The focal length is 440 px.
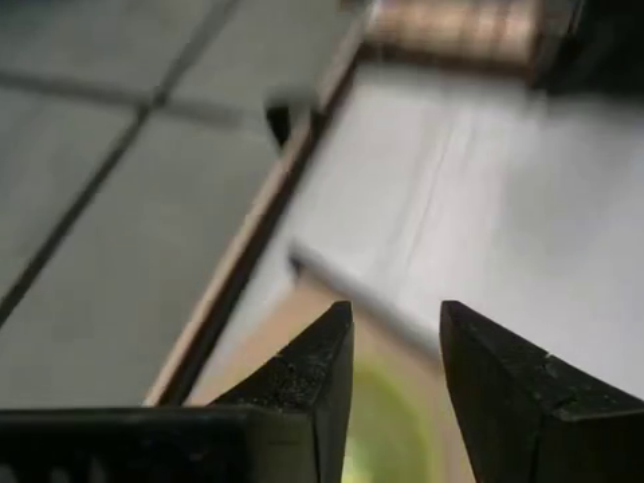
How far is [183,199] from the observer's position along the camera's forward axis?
66.34 inches

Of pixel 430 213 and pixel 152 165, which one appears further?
pixel 152 165

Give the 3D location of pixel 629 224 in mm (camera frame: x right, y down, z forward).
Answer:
(335, -18, 444)

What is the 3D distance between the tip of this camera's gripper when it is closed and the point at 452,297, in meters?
0.383

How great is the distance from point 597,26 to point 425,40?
281 millimetres

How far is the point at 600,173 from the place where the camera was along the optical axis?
0.479 m

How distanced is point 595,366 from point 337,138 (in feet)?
1.369

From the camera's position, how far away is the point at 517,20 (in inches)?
23.15

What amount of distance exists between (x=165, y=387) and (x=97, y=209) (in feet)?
4.944

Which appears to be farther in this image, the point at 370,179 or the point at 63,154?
the point at 63,154

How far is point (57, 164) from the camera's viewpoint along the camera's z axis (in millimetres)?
1943

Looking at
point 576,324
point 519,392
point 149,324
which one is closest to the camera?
point 519,392

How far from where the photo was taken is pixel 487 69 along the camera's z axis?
58.2cm

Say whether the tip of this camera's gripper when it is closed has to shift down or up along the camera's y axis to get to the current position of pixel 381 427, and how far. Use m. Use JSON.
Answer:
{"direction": "down", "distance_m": 0.129}

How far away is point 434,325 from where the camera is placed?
0.461m

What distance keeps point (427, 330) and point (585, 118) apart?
0.336m

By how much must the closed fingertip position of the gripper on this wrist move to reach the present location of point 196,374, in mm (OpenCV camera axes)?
(-152, 123, 366)

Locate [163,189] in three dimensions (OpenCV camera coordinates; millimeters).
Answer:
(-610, -199, 1733)

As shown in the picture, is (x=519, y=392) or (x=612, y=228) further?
(x=612, y=228)

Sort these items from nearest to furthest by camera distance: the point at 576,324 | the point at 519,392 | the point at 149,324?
the point at 519,392
the point at 576,324
the point at 149,324

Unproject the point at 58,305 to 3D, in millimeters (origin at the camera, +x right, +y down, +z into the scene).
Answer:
(-918, 224, 1584)

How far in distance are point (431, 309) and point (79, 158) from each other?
1900mm

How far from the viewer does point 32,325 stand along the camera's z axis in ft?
5.149

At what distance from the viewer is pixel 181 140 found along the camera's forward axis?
1.843m

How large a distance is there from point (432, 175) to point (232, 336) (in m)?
0.312

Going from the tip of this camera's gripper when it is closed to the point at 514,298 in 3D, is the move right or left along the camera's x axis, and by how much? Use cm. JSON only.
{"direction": "right", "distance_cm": 18.7}

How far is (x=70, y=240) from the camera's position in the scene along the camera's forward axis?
1719 mm
